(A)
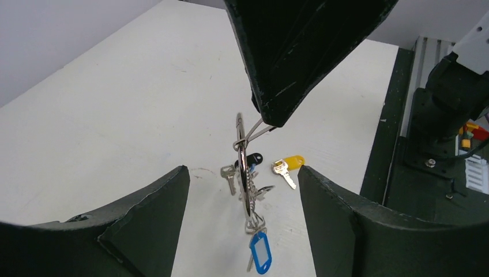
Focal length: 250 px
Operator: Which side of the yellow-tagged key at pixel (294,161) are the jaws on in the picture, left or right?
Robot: left
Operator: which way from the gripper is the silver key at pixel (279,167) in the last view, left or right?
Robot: right
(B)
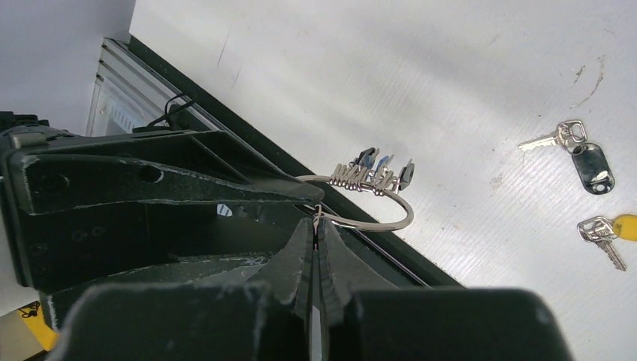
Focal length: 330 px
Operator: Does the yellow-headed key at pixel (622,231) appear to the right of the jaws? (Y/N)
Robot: Y
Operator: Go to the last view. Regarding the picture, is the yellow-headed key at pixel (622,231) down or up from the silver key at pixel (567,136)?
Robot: down
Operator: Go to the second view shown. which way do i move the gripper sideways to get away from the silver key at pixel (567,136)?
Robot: left
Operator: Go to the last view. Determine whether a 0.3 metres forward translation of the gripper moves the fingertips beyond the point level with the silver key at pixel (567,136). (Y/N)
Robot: Y
